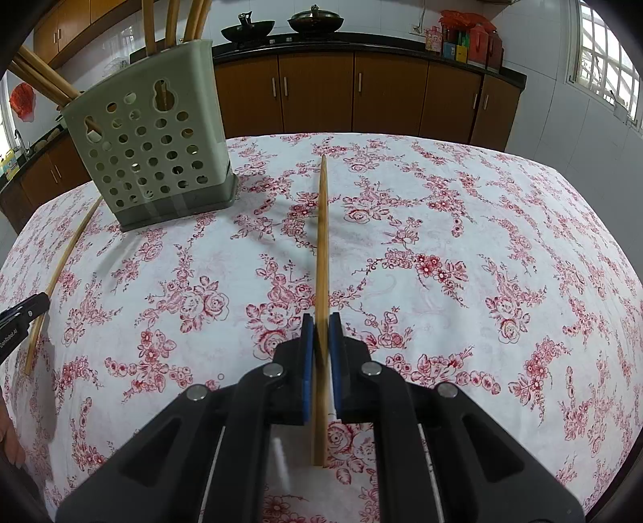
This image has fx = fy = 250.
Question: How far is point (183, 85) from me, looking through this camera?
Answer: The depth is 11.3cm.

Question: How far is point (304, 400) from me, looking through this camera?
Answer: The depth is 6.3cm.

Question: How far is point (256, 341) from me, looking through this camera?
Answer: The depth is 12.6cm.

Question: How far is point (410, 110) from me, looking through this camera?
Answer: The depth is 114.6cm.

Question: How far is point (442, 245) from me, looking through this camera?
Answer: The depth is 17.2cm.

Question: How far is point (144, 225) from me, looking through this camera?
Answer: The depth is 19.0cm.

